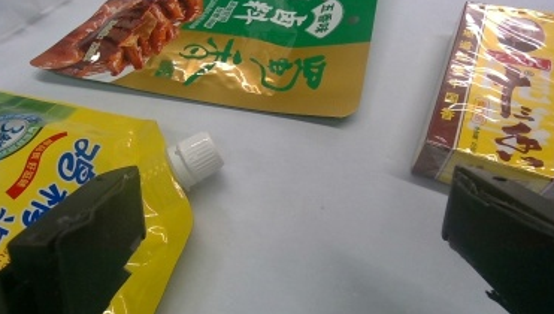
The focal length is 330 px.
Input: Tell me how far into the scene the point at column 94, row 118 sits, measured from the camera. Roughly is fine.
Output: 0.18 m
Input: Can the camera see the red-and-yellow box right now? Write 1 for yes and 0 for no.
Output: 1
